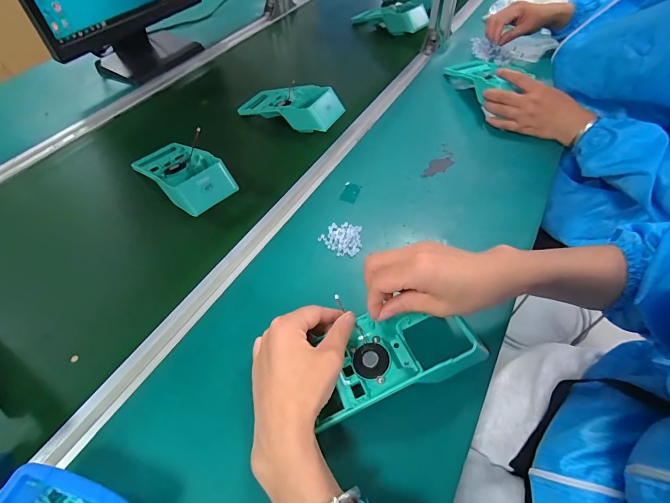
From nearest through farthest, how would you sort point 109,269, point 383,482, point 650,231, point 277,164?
1. point 383,482
2. point 650,231
3. point 109,269
4. point 277,164

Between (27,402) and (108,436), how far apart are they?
10.4 centimetres

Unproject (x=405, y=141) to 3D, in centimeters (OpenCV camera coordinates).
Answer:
(11.9, -18.5, 59.9)

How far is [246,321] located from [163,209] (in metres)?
0.23

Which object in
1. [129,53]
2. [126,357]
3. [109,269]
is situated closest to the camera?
[126,357]

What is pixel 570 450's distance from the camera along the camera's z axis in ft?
1.19

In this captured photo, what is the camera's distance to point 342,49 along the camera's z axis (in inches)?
33.47

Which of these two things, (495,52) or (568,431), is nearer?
(568,431)

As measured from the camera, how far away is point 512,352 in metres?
1.10

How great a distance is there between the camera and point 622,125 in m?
0.52

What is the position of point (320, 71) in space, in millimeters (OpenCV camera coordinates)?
(-35, -426, 838)

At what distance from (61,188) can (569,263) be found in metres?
0.68

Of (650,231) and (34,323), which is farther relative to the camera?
(34,323)

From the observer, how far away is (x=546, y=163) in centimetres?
57.5

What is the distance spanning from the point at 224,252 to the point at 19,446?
0.879ft

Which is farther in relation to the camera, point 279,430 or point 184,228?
point 184,228

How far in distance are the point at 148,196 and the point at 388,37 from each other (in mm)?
689

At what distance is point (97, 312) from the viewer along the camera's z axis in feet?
1.34

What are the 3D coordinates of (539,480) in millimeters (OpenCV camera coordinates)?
(212, 237, 368)

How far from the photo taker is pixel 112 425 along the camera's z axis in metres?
0.33

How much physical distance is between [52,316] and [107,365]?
0.10m

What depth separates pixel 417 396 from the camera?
35.2cm

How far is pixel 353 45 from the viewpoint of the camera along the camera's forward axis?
2.831 ft
